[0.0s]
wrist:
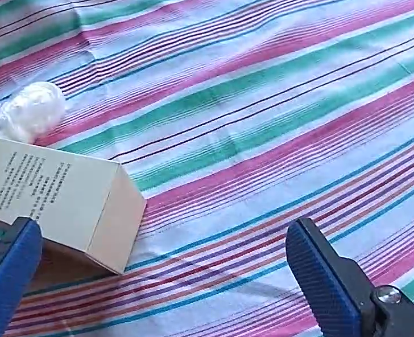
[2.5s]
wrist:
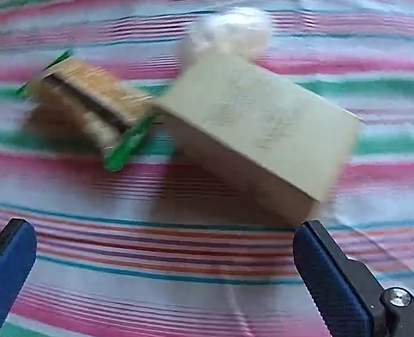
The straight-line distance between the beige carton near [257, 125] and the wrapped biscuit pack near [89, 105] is 11.6 centimeters.
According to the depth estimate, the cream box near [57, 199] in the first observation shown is 16.8 centimeters from the camera.
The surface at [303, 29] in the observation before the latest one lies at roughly 27.3 centimeters from the camera.
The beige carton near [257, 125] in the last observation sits 17.0 centimeters from the camera.
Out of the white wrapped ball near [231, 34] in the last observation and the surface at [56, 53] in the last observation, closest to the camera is the white wrapped ball near [231, 34] in the last observation.
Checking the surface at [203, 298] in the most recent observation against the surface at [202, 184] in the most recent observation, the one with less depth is the surface at [203, 298] in the most recent observation.
